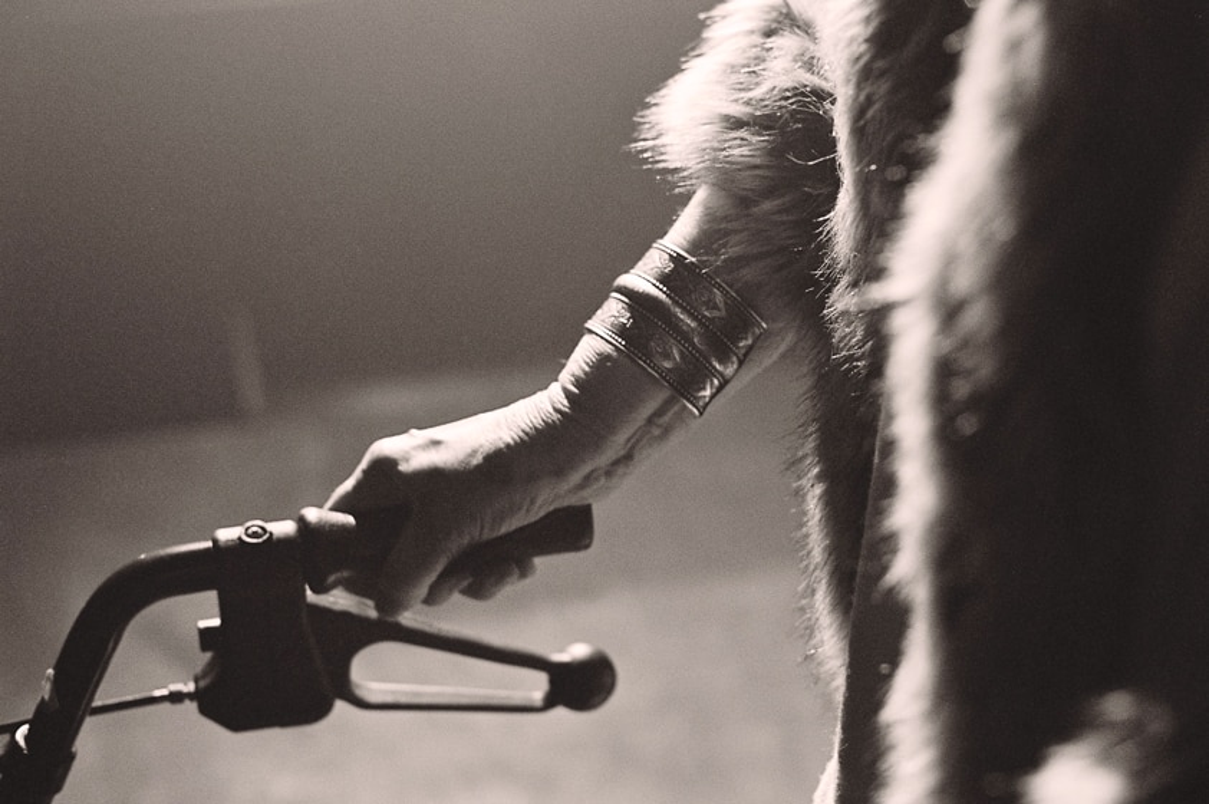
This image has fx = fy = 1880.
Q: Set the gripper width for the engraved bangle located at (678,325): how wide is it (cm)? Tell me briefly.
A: Somewhere near 6.5 centimetres.
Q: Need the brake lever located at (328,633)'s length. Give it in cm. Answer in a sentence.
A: I'd put the brake lever located at (328,633) at 16.8 centimetres.
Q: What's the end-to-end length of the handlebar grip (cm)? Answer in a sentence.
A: I'd guess 12.0 centimetres.
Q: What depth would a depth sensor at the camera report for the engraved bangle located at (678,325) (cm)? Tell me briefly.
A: Looks like 80.4 centimetres.
